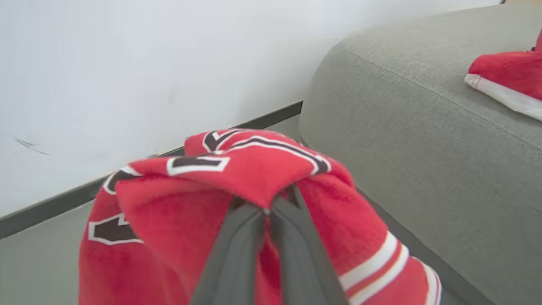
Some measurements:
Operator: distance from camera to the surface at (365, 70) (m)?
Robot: 0.446 metres
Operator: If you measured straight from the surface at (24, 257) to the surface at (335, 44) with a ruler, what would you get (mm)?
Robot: 844 millimetres
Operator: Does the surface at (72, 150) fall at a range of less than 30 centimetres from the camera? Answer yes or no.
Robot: no
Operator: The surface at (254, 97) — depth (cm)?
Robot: 72.3 centimetres
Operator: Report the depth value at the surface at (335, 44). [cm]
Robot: 77.8 centimetres
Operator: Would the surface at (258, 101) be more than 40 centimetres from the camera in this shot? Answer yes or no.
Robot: yes
